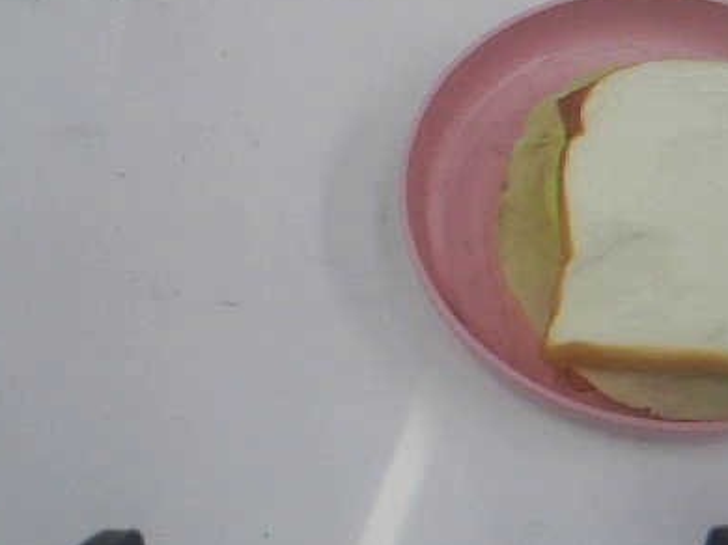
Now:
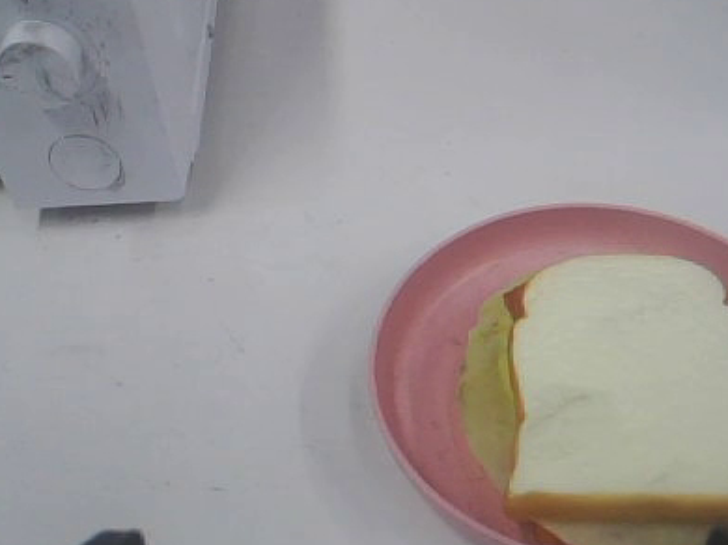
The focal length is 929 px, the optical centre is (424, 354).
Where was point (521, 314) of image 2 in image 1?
[578, 129]
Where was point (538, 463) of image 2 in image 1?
[583, 310]
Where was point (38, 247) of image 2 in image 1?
[26, 1]
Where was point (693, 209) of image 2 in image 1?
out of view
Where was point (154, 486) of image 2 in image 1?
[162, 294]
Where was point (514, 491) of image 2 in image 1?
[553, 340]
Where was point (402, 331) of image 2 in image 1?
[438, 135]
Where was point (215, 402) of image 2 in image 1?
[228, 203]
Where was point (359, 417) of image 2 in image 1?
[386, 231]
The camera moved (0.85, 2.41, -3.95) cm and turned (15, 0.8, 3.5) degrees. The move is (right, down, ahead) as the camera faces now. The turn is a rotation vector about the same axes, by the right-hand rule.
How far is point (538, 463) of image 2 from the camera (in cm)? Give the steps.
Same point in image 1: (583, 310)
Lens distortion: small
Without the rotation = (583, 310) rotated by (-15, -0.8, -3.5) degrees = (577, 546)
Parallax in y = 546 − 463 = 83 px
Pixels from centre = 546 − 354 = 192 px
Depth = (focal length × move down − pixels from centre × move ahead) / parallax = (929 × 2.41 − 192 × (-3.95)) / 83 = (2238.89 − (-758.4)) / 83 = 2997.29 / 83 = 36.1 cm
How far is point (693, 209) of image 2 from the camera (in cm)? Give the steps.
Same point in image 1: out of view, so can't triangulate
Depth ≈ 52.9 cm
